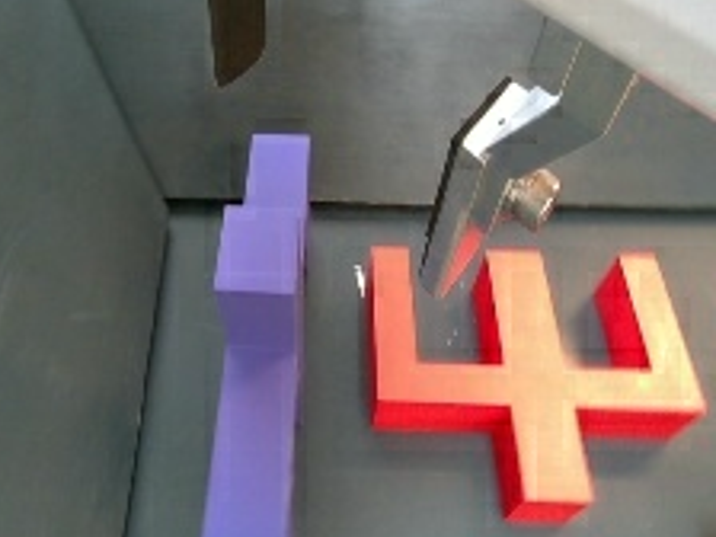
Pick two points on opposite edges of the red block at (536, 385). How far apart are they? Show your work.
True span ≈ 15.7 cm
Edge pixels: (372, 381), (698, 390)
Span in pixels = √((698 − 372)² + (390 − 381)²) = 326 px
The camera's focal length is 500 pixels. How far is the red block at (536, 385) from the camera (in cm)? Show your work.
Distance from the camera = focal length × true span / span in pixels = 500 × 15.7 / 326 = 24.1 cm
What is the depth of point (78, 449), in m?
0.230
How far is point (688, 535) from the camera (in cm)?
23.9
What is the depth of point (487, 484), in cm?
25.1
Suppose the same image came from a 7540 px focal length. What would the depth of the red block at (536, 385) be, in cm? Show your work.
Distance from the camera = focal length × true span / span in pixels = 7540 × 15.7 / 326 = 363.1 cm
